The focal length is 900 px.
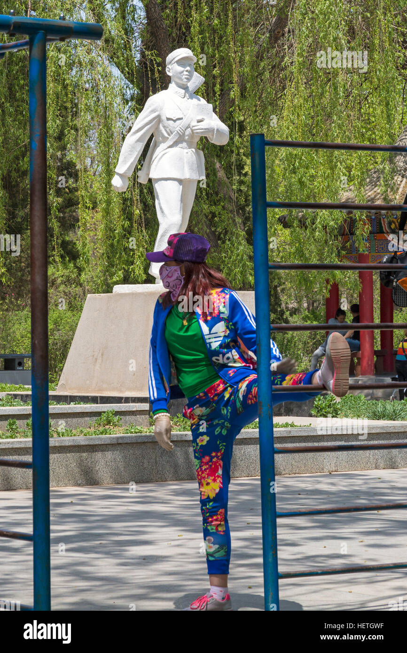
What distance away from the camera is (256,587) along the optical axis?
14.5 feet

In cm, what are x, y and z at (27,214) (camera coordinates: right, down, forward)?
(-430, -272, 2188)

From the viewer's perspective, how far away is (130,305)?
10953mm

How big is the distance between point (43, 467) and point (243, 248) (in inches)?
480

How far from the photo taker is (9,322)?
25984 millimetres

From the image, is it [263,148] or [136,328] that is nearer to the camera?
[263,148]

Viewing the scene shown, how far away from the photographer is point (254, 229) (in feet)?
11.1

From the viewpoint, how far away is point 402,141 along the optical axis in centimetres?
1496

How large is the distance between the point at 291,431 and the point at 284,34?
27.5 ft

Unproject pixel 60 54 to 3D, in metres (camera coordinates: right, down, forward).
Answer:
(-2.02, -3.83, 12.63)

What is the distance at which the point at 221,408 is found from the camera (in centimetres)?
384

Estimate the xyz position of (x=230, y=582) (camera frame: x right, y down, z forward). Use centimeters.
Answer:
(14, 129, 453)

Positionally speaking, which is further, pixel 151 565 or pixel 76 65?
pixel 76 65

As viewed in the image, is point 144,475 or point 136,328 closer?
point 144,475

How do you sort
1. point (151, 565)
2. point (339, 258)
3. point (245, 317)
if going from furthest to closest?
point (339, 258), point (151, 565), point (245, 317)

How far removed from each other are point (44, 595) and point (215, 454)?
1.21m

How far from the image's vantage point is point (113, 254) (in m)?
13.5

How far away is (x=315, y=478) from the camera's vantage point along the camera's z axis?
8.59 m

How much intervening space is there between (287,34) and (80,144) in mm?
3773

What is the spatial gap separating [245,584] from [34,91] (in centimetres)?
270

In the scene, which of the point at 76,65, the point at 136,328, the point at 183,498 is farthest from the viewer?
the point at 76,65

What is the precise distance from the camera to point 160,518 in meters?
6.45

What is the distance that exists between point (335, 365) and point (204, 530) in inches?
42.2
